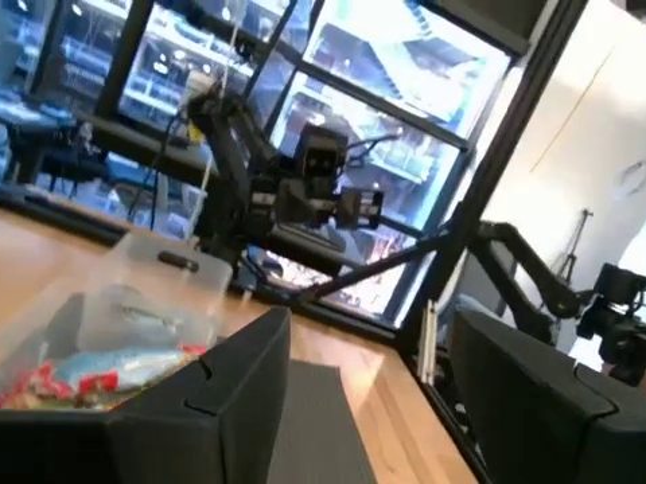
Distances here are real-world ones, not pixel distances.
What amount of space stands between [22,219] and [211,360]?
76.4 cm

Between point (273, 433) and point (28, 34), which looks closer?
point (273, 433)

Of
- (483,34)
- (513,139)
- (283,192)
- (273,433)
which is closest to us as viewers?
(273,433)

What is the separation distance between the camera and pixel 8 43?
8.293ft

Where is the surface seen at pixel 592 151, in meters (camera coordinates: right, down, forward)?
(1.804, -0.607, 2.918)

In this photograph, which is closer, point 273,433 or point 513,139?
point 273,433

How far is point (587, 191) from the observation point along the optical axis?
298.1 cm

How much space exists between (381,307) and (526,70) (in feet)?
1.616

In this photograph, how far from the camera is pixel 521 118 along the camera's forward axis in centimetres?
75.1

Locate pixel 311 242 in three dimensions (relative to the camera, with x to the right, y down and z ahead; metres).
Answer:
(-0.028, 0.002, 1.054)

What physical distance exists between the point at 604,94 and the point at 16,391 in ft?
11.219

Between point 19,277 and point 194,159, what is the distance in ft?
1.964

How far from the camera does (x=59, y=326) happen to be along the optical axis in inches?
17.11

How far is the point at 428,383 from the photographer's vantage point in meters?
0.713

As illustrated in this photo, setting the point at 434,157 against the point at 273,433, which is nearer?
the point at 273,433

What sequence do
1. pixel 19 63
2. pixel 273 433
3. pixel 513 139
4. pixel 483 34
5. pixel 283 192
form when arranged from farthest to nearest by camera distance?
pixel 483 34 → pixel 19 63 → pixel 513 139 → pixel 283 192 → pixel 273 433

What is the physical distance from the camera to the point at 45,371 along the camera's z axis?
36.0 cm

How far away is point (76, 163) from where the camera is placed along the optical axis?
2.264 m

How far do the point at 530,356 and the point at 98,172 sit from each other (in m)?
2.652

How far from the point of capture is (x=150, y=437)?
0.042 metres

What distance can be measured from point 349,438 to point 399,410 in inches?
5.46

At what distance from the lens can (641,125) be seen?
286.9 cm

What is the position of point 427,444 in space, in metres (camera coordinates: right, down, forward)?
(0.127, 0.247, 0.528)
